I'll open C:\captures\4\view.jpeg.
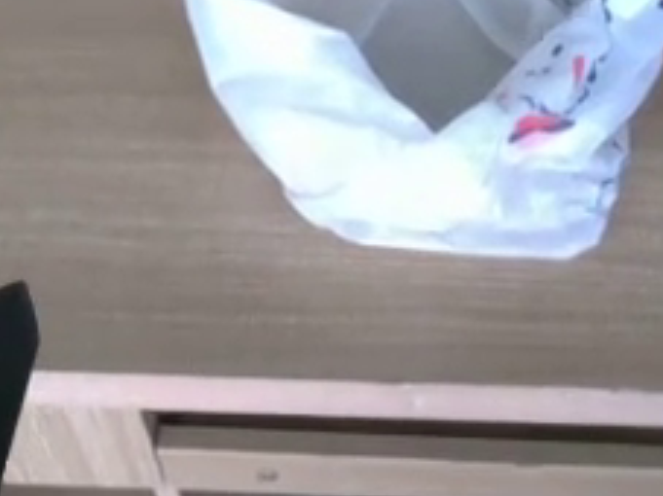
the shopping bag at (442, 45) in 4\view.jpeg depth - 505 mm
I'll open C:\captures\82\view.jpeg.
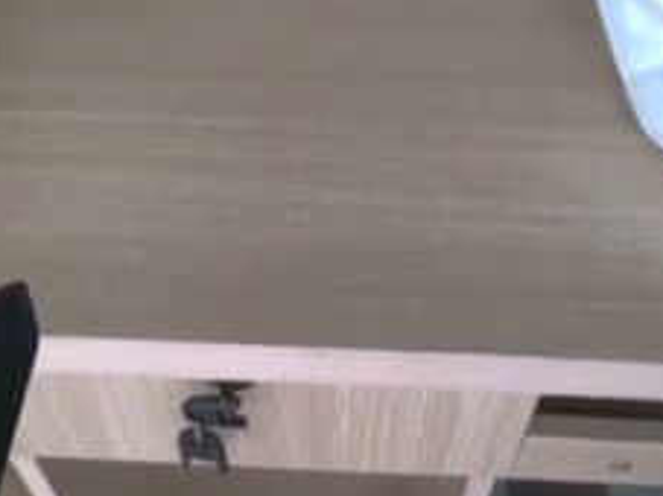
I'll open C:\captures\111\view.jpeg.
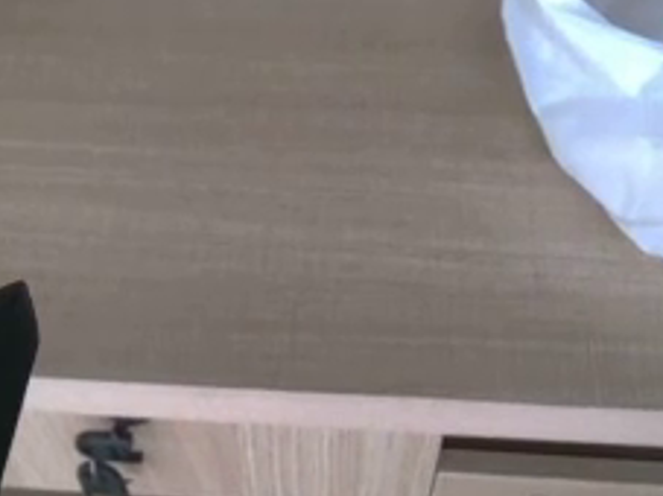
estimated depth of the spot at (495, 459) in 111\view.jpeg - 467 mm
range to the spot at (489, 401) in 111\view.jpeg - 378 mm
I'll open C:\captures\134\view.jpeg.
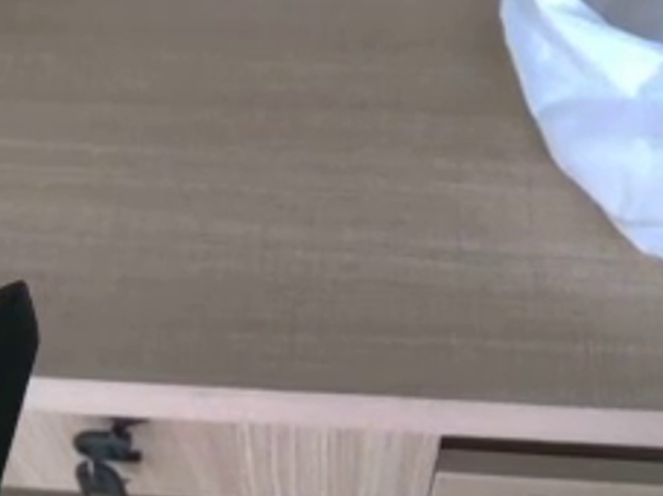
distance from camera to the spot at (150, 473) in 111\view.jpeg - 468 mm
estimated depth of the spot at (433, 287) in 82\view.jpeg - 414 mm
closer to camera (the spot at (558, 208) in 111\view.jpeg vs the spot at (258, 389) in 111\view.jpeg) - The spot at (258, 389) in 111\view.jpeg
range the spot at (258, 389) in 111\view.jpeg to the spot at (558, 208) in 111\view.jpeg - 165 mm
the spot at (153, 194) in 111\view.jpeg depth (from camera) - 444 mm
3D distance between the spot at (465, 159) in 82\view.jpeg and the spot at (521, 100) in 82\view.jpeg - 51 mm
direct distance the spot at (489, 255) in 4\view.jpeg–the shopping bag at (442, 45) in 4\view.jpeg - 136 mm
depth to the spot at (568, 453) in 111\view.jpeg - 465 mm
